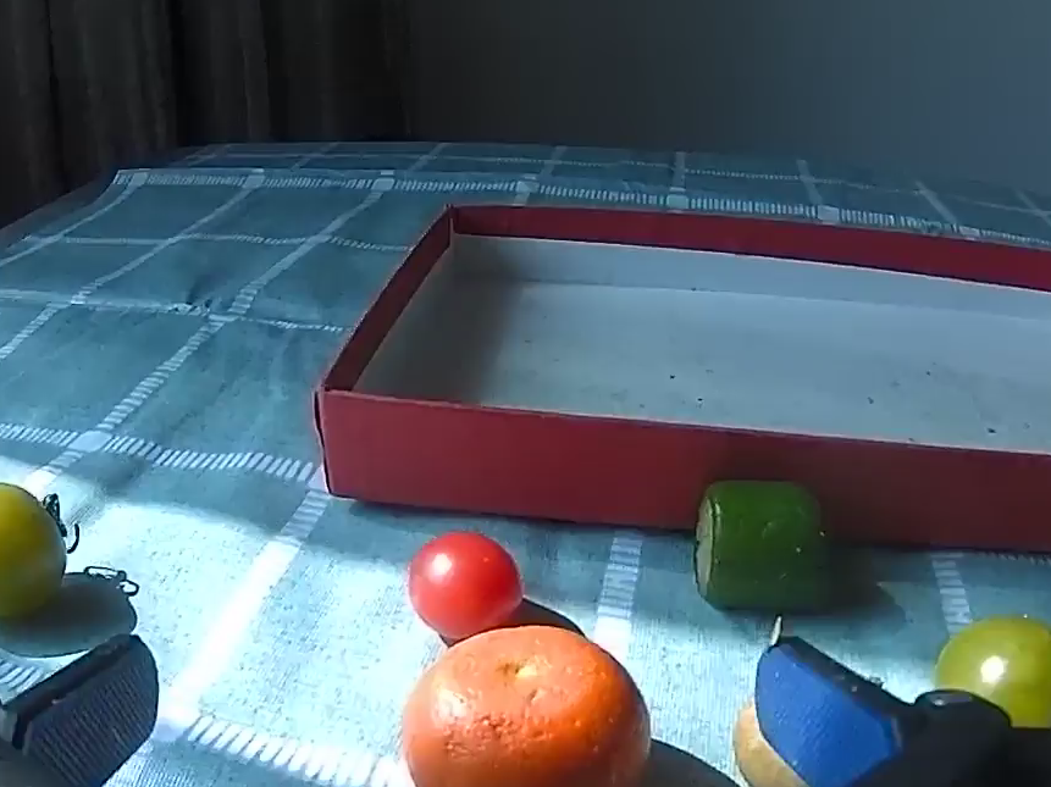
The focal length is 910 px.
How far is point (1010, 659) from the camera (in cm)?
15.9
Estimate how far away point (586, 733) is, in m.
0.15
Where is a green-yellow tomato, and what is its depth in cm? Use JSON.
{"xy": [0, 552], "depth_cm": 20.7}
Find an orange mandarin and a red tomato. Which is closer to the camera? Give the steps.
Orange mandarin: pixel (525, 735), depth ≈ 14.9 cm
Red tomato: pixel (466, 585), depth ≈ 20.7 cm
Compare the depths: 14.9 < 20.7
Answer: orange mandarin
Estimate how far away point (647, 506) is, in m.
0.24
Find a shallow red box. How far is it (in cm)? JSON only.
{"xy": [802, 467], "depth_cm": 22.2}
